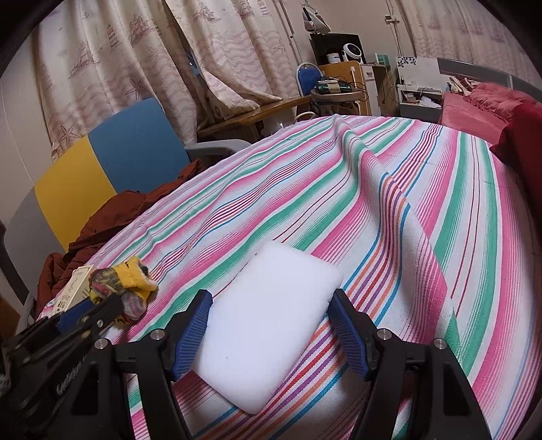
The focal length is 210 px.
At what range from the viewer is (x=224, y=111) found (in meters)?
0.971

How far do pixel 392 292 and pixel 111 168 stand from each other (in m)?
0.985

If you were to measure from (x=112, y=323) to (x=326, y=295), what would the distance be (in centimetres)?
20.9

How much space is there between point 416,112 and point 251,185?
7.343ft

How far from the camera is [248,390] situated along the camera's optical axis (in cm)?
8.1

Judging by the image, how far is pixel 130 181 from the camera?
0.728 metres

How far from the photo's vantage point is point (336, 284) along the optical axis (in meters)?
0.113

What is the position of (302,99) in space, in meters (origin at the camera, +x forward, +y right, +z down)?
(0.897, 0.169, -0.710)

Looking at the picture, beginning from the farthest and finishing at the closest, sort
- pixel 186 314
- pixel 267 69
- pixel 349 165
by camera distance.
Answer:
1. pixel 267 69
2. pixel 349 165
3. pixel 186 314

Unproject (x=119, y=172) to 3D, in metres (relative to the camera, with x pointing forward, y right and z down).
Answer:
(0.689, -0.639, -0.276)

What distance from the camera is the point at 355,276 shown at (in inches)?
4.94

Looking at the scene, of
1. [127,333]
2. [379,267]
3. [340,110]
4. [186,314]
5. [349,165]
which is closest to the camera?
[186,314]

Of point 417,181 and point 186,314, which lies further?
point 417,181

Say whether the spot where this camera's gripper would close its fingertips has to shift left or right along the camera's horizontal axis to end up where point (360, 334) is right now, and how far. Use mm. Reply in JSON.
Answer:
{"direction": "right", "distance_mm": 36}

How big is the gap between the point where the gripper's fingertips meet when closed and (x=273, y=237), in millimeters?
65

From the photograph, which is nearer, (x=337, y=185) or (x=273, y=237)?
(x=273, y=237)

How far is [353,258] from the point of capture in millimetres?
137

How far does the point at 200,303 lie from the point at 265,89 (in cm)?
140.1

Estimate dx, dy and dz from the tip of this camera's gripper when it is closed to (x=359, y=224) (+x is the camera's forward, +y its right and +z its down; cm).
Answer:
(3.1, 7.2, -4.7)

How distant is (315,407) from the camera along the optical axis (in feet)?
0.243

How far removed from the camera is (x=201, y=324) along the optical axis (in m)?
0.095

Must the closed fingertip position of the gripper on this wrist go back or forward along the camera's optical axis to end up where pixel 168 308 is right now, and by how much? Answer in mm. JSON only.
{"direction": "forward", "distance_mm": 25}

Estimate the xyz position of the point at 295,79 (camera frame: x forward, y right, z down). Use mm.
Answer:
(1275, 200, -1233)

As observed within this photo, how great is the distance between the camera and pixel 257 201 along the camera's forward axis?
241 millimetres

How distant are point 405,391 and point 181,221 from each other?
0.296 meters

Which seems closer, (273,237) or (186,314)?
(186,314)

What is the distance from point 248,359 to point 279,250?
68 mm
